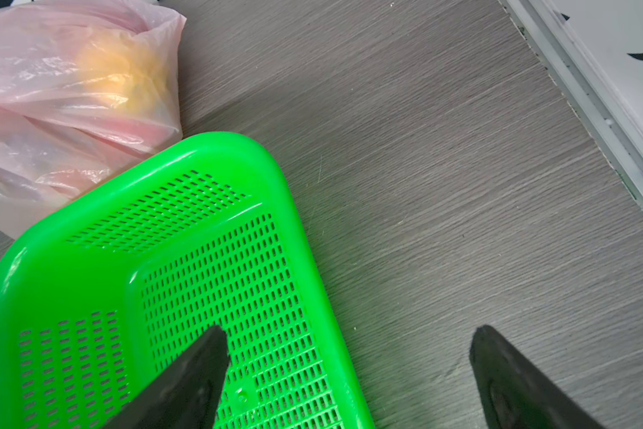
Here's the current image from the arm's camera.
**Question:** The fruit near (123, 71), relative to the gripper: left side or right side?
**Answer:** left

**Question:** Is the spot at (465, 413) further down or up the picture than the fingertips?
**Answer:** down

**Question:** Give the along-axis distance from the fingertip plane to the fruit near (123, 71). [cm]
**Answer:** 21.9

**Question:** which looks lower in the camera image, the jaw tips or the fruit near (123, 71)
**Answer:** the jaw tips

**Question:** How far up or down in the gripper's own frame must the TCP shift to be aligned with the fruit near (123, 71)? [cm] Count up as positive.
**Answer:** 4.7

